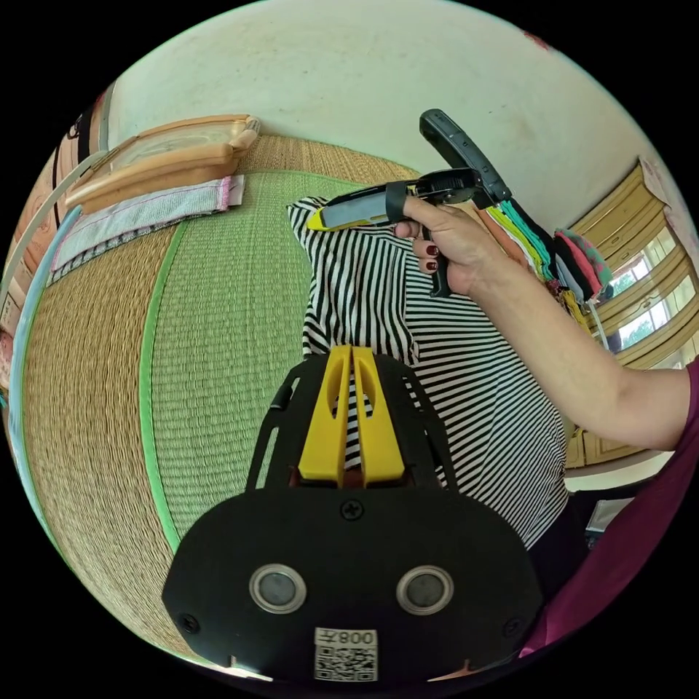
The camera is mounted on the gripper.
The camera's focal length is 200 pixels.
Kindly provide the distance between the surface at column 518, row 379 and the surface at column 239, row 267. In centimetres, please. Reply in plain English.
That's roughly 51.0 centimeters.
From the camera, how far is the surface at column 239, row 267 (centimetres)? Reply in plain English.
It's roughly 20.2 centimeters from the lens.
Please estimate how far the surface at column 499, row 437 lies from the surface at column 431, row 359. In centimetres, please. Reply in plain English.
Close to 18.4 centimeters.
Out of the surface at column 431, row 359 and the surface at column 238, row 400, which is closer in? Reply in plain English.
The surface at column 238, row 400, by the look of it.
